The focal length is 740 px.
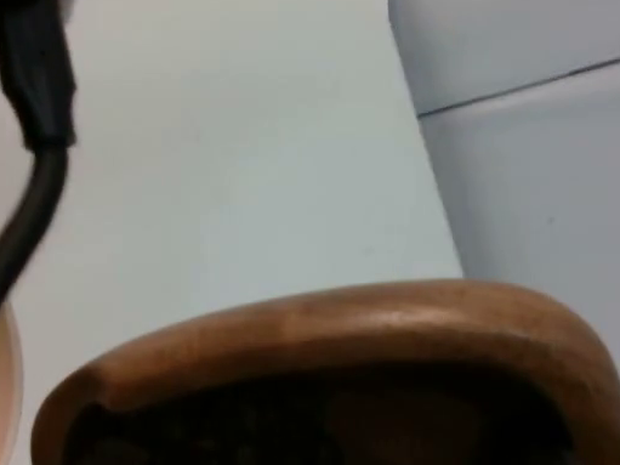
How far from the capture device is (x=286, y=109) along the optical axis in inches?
21.24

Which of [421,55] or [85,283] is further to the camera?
[421,55]

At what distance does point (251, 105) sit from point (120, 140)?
108 mm

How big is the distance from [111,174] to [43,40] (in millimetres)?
338

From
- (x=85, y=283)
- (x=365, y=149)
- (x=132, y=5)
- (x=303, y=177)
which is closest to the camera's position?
(x=85, y=283)

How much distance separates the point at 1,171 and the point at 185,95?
0.134 metres

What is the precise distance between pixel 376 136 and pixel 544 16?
15.0 centimetres

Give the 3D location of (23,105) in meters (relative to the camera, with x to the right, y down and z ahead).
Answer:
(-0.041, -0.018, 0.107)

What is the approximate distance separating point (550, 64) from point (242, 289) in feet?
0.942

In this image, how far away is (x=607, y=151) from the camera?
559 mm

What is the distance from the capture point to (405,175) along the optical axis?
0.627 metres

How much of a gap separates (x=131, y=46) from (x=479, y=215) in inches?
13.66

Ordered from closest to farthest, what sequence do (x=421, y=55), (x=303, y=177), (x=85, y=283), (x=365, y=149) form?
1. (x=85, y=283)
2. (x=303, y=177)
3. (x=365, y=149)
4. (x=421, y=55)

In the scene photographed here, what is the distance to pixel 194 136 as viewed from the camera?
48.1 cm

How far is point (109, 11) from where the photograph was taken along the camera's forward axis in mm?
447

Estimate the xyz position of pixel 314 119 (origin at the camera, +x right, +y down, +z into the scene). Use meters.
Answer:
(0.004, -0.084, 0.558)

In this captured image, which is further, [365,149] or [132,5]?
[365,149]

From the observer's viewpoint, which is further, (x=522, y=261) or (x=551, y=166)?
(x=522, y=261)

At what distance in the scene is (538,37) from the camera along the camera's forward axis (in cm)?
56.6

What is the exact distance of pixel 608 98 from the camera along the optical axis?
0.545 meters

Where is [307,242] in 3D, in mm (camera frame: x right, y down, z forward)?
(-2, 7, 541)

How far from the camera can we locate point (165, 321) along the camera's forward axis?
45.2 cm

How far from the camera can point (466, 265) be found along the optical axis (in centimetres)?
69.4
